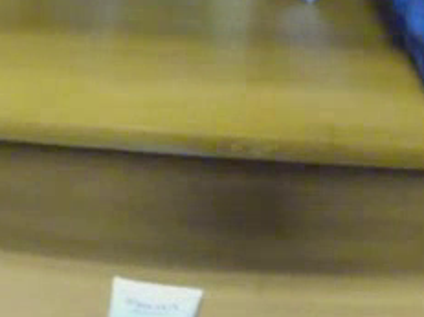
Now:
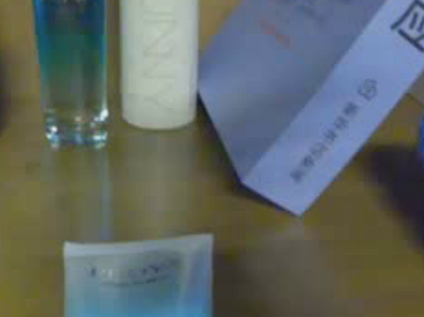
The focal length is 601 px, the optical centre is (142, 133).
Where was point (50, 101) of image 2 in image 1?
out of view
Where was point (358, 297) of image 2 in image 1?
[330, 35]
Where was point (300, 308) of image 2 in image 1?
[296, 34]
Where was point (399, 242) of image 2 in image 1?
[365, 21]
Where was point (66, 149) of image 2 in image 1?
out of view
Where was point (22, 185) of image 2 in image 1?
out of view
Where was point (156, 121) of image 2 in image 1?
out of view
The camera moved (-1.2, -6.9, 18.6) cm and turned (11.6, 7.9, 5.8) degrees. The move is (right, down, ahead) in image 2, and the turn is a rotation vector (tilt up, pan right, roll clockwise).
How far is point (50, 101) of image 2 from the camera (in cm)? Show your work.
Match in image 1: out of view, so can't triangulate
Estimated depth ≈ 31.5 cm
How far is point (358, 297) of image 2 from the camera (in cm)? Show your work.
Match in image 1: (330, 35)
Lens distortion: too large to triangulate
Estimated depth ≈ 19.0 cm
